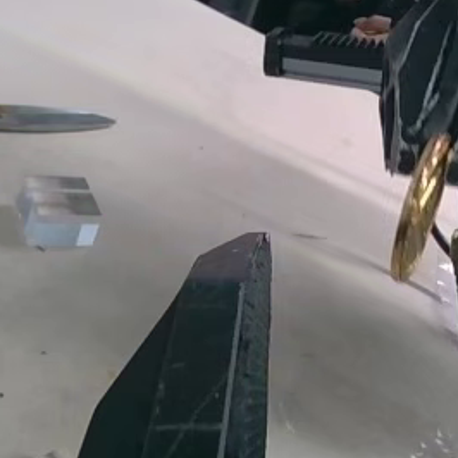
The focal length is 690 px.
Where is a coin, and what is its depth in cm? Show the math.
Location: (419, 205)
Edge pixels: (397, 280), (442, 135)
Size in the image = √((442 - 397)² + (280 - 135)²) = 152 px
True size ≈ 2.4 cm
Depth = focal length · true size / size in the image = 690 · 2.4 / 152 = 10.9 cm
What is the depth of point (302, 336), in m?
0.33
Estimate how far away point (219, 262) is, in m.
0.08
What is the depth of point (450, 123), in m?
0.12
